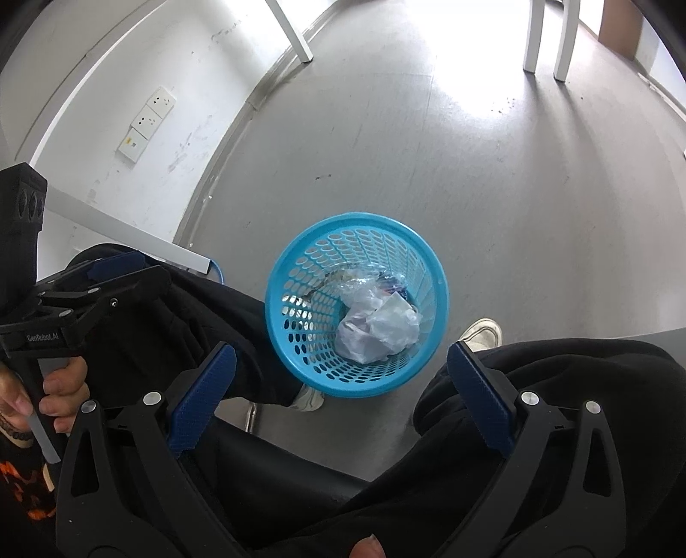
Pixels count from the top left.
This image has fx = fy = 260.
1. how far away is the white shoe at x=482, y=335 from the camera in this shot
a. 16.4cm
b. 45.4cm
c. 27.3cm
b.
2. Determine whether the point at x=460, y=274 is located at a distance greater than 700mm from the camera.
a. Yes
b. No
b.
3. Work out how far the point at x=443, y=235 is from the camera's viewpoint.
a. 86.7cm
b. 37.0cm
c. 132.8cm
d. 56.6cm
d.
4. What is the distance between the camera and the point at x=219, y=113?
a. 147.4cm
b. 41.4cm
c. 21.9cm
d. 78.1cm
d.
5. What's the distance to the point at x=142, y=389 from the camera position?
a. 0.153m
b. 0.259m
a.
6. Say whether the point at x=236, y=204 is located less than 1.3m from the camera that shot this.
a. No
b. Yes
b.
